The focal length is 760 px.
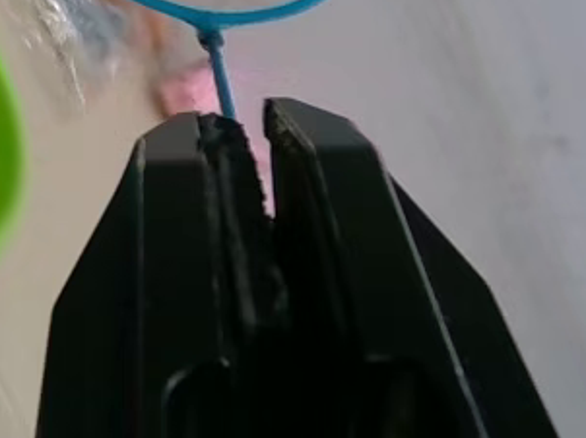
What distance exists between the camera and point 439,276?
0.222 ft

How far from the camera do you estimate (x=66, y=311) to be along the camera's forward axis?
0.064 metres

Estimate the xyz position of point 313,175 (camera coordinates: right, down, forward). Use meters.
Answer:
(0.002, -0.004, 0.072)

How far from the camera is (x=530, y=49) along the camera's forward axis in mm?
631

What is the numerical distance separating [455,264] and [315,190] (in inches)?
0.53

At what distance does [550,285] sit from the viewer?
0.692m

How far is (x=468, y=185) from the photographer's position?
671mm

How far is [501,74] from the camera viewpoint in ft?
2.097

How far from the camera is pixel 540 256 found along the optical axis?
685 mm

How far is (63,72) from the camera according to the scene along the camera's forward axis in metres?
0.491

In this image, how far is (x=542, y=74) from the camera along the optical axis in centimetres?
63.7

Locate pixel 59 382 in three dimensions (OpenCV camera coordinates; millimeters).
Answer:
(-18, 13, 60)

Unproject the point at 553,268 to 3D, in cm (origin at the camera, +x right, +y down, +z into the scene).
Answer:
(21.6, 3.9, 68.7)

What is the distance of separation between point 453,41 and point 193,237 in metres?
0.604
